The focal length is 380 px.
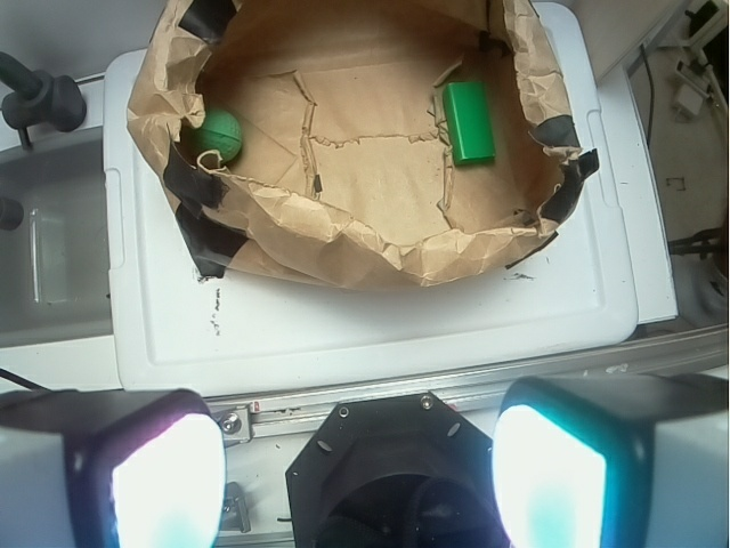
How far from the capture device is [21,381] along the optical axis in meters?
0.284

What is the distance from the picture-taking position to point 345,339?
0.286 metres

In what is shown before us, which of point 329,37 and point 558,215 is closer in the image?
point 558,215

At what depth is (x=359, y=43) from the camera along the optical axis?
303mm

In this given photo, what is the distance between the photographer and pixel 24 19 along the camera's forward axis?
0.827 ft

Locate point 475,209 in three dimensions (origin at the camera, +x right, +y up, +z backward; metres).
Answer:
(0.101, 0.055, -0.294)

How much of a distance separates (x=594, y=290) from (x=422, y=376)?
0.499ft

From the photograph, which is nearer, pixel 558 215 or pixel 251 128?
pixel 558 215

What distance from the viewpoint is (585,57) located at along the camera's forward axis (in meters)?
0.293

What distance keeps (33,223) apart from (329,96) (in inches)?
10.65

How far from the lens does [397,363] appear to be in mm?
284

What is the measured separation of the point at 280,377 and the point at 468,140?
0.229m

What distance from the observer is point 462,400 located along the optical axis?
0.281 meters

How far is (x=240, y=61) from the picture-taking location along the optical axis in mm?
299

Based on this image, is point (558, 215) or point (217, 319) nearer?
point (558, 215)

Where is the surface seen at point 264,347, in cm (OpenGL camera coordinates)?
(-6.3, -5.2, -28.6)

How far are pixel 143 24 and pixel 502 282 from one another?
35.1 cm

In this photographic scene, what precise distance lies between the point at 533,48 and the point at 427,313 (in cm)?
18.2

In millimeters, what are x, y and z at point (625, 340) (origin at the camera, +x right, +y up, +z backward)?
(223, -49, -287)

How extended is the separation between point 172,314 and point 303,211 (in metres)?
0.164

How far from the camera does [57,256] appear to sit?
0.296m
